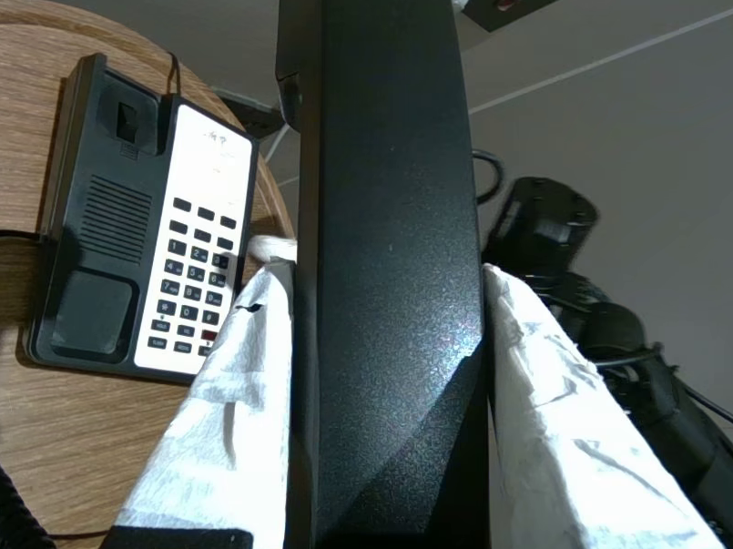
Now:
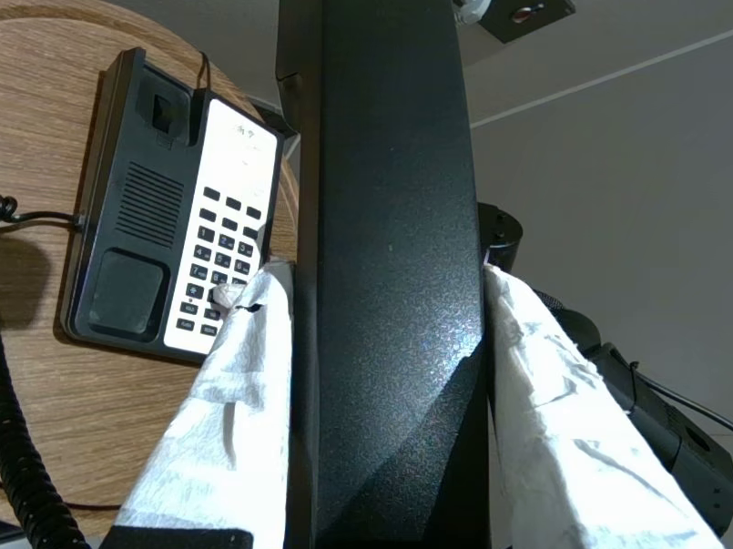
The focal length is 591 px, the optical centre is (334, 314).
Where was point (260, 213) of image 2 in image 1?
[235, 222]
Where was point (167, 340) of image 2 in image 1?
[138, 360]
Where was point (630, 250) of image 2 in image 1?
[623, 241]
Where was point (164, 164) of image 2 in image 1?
[129, 175]
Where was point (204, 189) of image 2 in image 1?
[174, 200]
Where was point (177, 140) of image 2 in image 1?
[143, 150]
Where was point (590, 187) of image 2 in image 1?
[581, 176]
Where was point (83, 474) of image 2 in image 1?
[56, 503]
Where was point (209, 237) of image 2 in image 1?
[181, 250]
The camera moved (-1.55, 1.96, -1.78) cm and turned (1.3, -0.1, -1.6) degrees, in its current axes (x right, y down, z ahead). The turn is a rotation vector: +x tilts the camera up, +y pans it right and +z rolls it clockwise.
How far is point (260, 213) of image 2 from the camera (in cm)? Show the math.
Same point in image 1: (235, 222)
Lens distortion: small
With the camera's turn undone = (235, 222) rotated by (-1.3, 0.1, 1.6) degrees = (239, 233)
Parallax in x = 239 - 260 = -21 px
Pixels from centre = 239 - 334 = -95 px
Depth = (focal length * move right - pixels from centre * move ahead) / parallax = (591 * (-1.55) - (-95) * (-1.78)) / (-21) = (-916.05 - 169.1) / (-21) = -1085.15 / (-21) = 51.7 cm
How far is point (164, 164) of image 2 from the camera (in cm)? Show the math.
Same point in image 1: (129, 175)
Lens distortion: small
With the camera's turn undone = (129, 175) rotated by (-1.3, 0.1, 1.6) degrees = (135, 184)
Parallax in x = 135 - 164 = -29 px
Pixels from centre = 135 - 334 = -199 px
Depth = (focal length * move right - pixels from centre * move ahead) / parallax = (591 * (-1.55) - (-199) * (-1.78)) / (-29) = (-916.05 - 354.22) / (-29) = -1270.27 / (-29) = 43.8 cm
